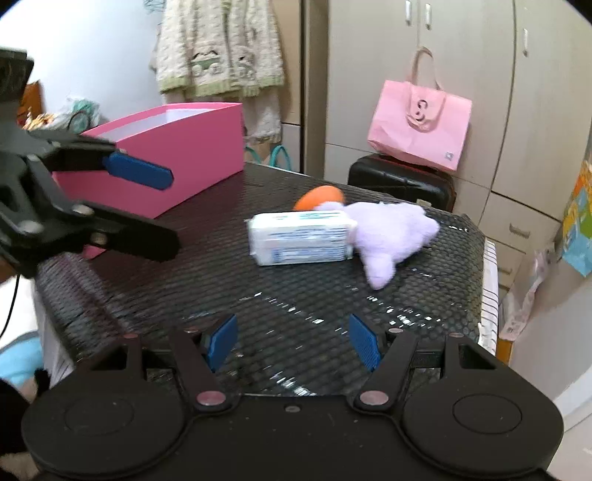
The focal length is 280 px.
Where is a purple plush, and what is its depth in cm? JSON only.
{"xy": [391, 232], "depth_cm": 22.1}
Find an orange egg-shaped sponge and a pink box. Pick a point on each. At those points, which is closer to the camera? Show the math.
Orange egg-shaped sponge: at (321, 194), depth: about 28.6 cm
Pink box: at (196, 139), depth: about 32.0 cm
Comparison: 28.6 < 32.0
Answer: orange egg-shaped sponge
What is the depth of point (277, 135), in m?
1.29
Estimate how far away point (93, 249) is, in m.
0.25
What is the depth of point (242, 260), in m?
0.25
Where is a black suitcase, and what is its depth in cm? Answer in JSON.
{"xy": [377, 172], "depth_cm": 82.3}
